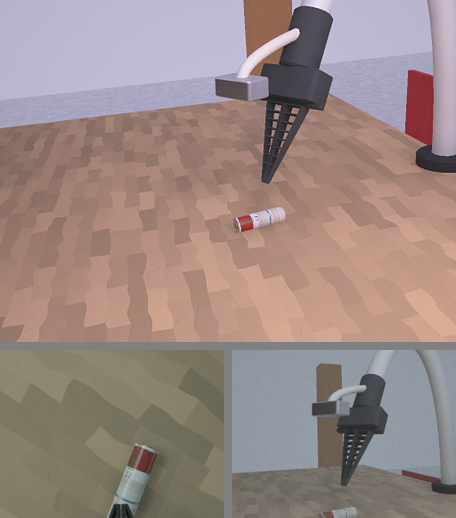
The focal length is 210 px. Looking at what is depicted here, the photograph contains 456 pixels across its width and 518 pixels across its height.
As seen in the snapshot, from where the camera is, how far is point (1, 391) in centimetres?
19.4

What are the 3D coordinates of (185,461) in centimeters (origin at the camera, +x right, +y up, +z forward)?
(6.7, -2.5, 18.4)

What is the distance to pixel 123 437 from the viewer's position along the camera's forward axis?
0.187m

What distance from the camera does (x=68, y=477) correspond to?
7.31 inches

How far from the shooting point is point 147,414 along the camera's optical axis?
18.8 cm

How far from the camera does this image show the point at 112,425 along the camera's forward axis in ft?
0.618

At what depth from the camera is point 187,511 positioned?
0.180 meters

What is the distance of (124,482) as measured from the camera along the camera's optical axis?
6.56 inches

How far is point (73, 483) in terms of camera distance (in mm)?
185

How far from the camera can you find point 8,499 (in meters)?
0.186
